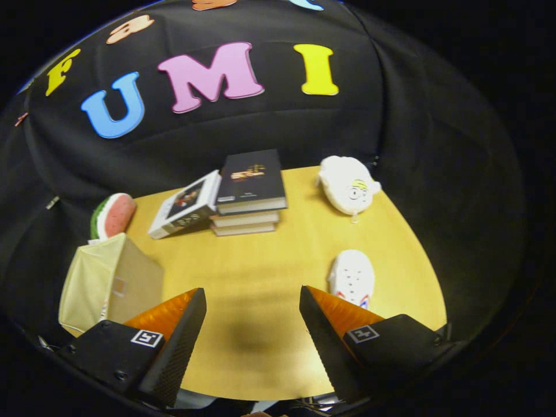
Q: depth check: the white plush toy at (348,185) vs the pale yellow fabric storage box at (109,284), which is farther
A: white plush toy
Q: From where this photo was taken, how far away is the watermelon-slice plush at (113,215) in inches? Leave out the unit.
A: 20.3
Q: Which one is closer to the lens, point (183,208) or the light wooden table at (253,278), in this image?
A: light wooden table at (253,278)
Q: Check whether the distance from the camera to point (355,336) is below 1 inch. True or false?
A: False.
